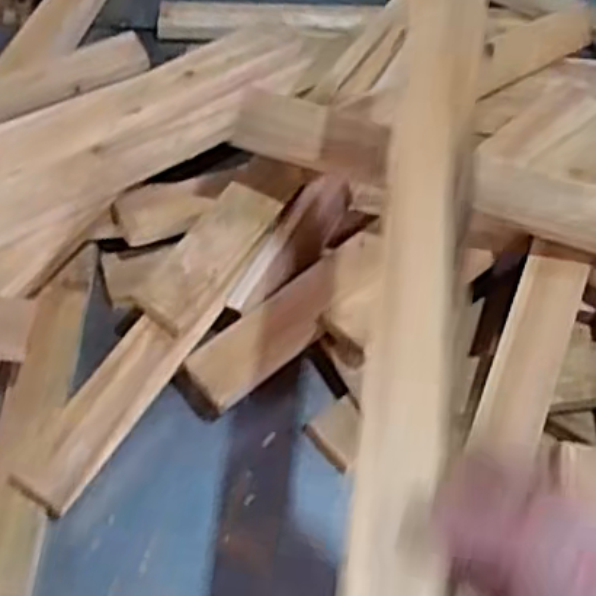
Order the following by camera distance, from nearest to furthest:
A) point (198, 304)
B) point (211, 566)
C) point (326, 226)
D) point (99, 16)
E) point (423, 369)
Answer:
point (423, 369), point (211, 566), point (198, 304), point (326, 226), point (99, 16)

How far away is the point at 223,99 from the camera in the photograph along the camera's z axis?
86.3 centimetres

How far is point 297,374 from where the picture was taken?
0.76m

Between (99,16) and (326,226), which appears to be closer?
(326,226)

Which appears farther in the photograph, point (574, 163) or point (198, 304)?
point (574, 163)

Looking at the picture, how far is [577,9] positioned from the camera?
41.88 inches

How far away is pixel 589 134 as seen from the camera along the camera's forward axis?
0.85 metres

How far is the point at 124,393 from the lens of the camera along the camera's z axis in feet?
2.25

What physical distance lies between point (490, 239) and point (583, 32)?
446mm

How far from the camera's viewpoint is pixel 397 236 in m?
0.49

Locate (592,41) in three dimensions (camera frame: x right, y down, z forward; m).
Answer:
(0.359, -0.314, 1.068)

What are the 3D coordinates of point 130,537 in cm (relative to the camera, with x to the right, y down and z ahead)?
(-13.0, 18.5, 67.1)

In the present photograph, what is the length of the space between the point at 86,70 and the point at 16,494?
18.31 inches

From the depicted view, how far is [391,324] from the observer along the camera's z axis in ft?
1.53

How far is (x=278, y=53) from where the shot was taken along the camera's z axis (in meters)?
0.92

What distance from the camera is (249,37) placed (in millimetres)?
926

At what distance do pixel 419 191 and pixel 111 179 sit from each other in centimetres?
37.4

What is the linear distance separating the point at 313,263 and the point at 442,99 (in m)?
0.27

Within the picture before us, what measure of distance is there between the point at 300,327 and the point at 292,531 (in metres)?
0.17

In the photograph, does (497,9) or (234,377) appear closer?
(234,377)

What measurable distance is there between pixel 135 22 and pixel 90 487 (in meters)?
0.61

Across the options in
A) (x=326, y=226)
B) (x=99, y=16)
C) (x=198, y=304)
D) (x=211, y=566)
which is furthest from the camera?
(x=99, y=16)

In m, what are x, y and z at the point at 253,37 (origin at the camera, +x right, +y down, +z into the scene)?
(-0.048, -0.281, 0.927)
